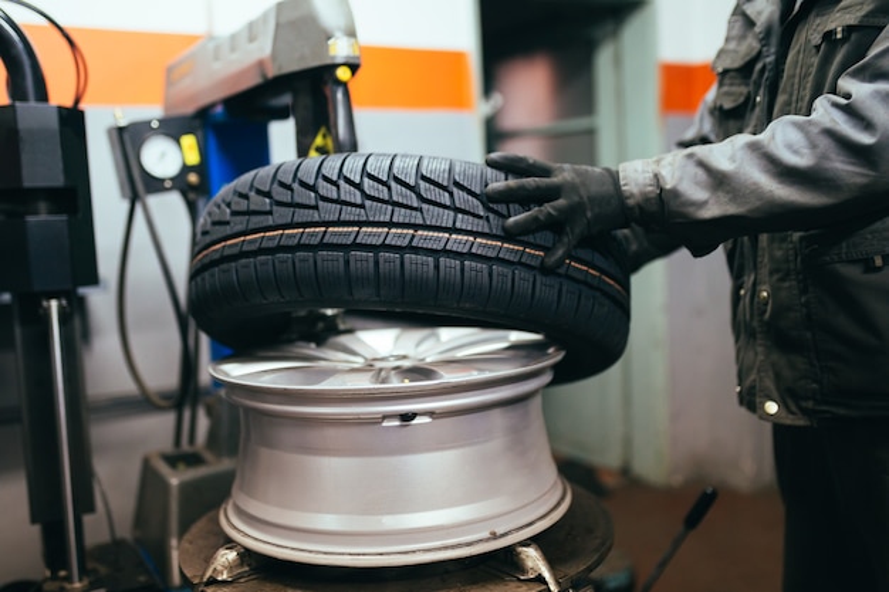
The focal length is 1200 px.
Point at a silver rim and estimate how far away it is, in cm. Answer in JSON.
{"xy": [392, 447], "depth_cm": 159.2}
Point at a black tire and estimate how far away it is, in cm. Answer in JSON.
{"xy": [395, 256], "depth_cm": 157.8}
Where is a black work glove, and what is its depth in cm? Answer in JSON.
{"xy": [558, 200], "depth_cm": 163.9}
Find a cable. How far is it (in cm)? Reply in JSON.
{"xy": [122, 313], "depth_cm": 238.4}
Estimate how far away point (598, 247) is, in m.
1.717
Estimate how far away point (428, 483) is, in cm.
159.7
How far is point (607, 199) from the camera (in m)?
1.683
